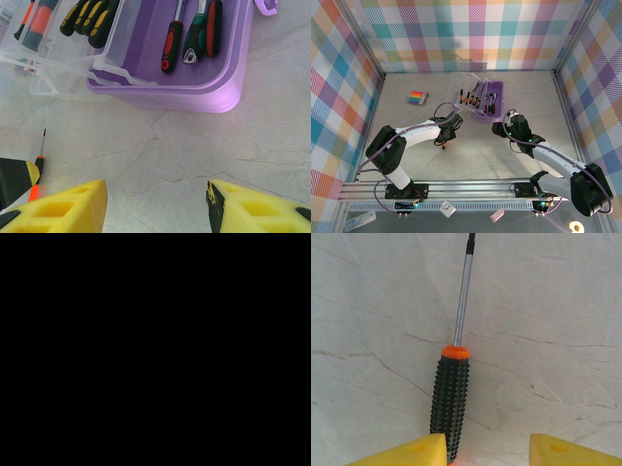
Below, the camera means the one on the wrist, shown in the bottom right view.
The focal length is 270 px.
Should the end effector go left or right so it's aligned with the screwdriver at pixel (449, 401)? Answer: left
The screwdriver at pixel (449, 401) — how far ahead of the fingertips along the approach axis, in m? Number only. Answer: 0.015
